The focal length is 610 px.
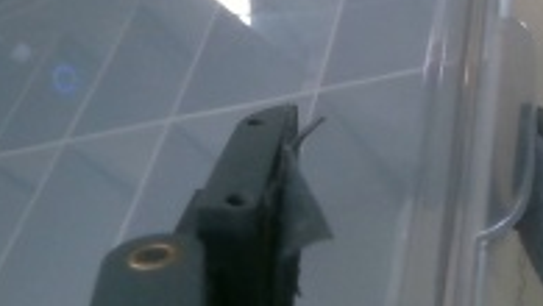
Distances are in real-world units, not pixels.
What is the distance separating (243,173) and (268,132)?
1.3 cm

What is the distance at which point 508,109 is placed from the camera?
0.092 metres

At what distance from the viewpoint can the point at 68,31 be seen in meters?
0.293

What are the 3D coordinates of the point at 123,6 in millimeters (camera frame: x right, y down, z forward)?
(-64, -65, 274)

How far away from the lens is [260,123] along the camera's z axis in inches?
3.95

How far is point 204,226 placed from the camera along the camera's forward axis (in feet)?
0.253

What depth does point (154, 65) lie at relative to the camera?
24.1 cm

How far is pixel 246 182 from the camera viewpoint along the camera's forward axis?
0.082 meters

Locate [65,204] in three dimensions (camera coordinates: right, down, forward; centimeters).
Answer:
(-7.4, 1.8, 23.3)

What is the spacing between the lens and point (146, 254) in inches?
2.96

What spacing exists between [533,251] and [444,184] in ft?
0.064

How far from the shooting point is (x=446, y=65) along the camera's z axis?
0.322ft

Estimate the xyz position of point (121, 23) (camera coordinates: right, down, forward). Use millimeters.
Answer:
(-64, -56, 269)

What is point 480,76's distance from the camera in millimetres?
94
